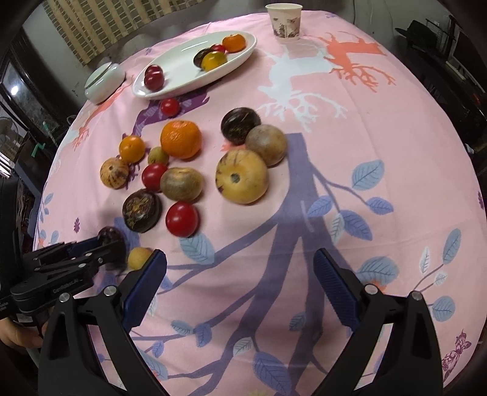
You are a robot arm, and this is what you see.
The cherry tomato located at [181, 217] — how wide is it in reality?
30 mm
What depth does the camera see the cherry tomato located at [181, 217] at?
156 mm
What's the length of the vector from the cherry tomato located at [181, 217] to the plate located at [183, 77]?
276 mm
